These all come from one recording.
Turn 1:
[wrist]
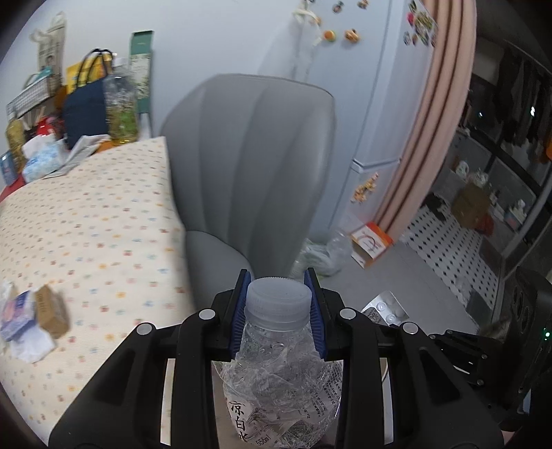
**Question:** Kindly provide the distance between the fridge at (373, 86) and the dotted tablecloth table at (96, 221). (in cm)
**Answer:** 89.9

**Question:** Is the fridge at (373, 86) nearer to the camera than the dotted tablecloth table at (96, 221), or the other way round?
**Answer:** dotted tablecloth table

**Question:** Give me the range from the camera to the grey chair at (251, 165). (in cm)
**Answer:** 47.1

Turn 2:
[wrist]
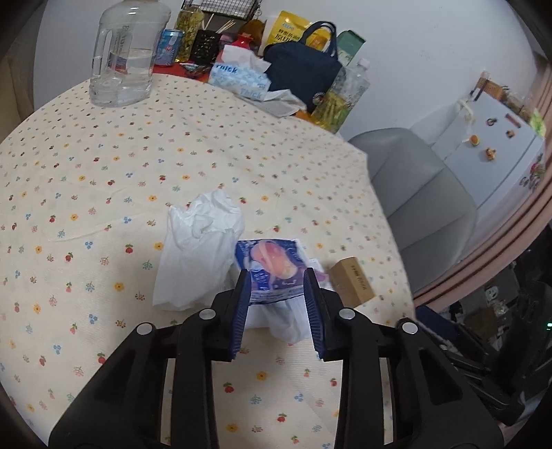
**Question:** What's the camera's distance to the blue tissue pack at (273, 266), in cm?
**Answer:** 14.9

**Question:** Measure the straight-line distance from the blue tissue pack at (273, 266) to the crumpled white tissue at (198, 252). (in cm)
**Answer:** 5.3

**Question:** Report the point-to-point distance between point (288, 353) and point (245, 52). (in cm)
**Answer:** 53.3

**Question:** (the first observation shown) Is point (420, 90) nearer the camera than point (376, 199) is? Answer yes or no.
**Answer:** yes

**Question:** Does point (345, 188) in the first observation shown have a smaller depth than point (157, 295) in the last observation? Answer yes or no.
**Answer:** no

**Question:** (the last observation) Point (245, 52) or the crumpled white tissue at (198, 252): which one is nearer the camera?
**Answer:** crumpled white tissue at (198, 252)

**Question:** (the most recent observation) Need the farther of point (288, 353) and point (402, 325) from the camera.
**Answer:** point (288, 353)

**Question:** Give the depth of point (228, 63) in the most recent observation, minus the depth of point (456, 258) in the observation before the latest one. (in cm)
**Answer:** -93.7

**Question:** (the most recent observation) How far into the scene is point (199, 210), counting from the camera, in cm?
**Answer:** 16.9

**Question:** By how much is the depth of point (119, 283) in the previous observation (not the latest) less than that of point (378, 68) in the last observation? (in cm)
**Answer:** 51.1

